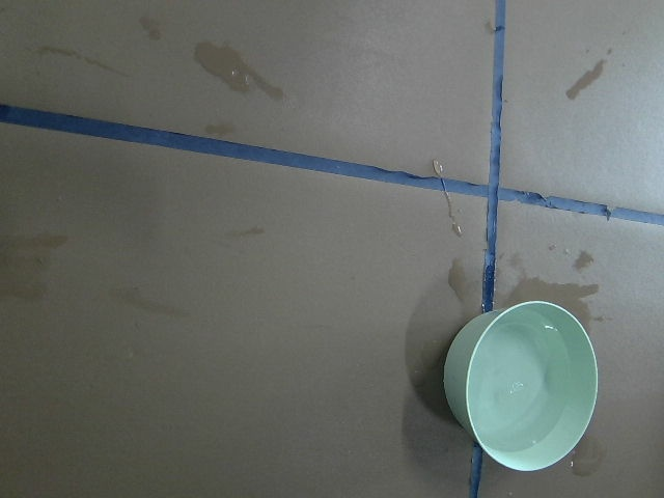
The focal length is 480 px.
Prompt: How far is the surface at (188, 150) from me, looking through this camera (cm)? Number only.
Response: 30.6

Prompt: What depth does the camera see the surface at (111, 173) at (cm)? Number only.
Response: 29.0

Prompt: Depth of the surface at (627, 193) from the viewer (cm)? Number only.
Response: 44.1

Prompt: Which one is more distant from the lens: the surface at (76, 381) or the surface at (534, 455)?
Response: surface at (534, 455)

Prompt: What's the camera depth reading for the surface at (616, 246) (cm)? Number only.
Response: 43.4

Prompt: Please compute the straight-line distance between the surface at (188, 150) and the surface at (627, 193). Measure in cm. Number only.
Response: 38.5

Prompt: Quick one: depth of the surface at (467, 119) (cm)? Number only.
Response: 38.2

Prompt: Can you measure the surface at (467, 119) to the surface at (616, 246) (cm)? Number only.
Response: 18.7

